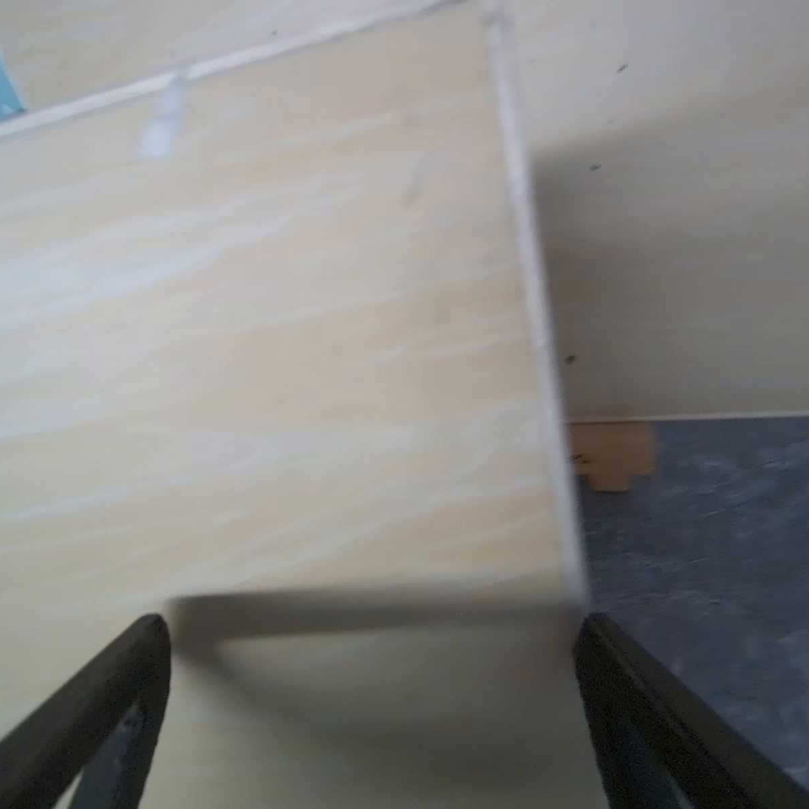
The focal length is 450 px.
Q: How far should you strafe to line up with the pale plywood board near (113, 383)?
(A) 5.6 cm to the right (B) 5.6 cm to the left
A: B
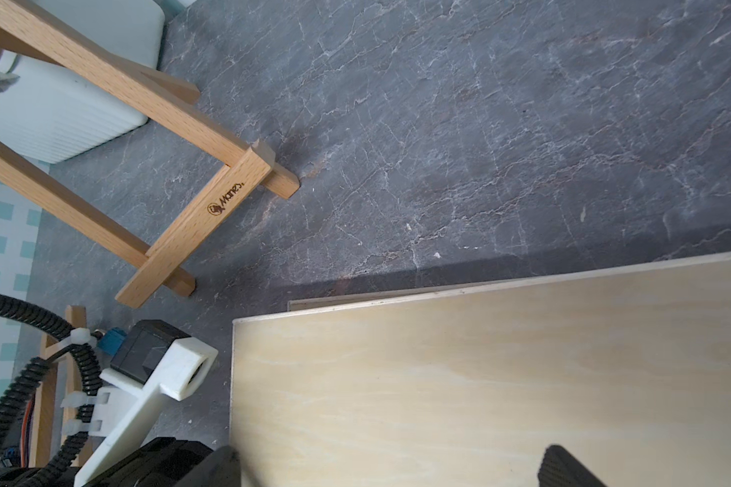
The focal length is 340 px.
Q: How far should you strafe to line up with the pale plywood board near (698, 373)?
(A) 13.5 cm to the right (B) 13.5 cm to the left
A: A
